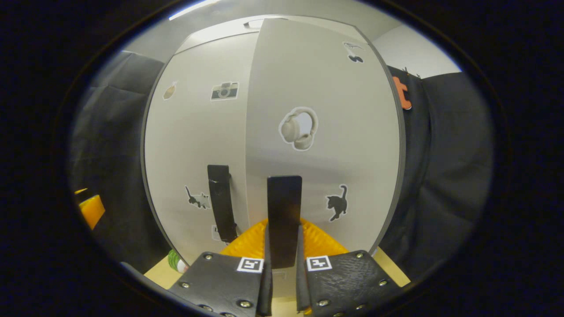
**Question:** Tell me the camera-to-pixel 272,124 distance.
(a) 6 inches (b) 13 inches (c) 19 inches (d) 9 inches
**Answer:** (a) 6 inches

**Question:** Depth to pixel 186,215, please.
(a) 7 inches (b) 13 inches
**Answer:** (a) 7 inches

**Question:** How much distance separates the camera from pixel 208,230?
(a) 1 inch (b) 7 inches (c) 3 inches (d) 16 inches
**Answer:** (b) 7 inches

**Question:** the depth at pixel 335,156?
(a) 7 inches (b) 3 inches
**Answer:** (a) 7 inches

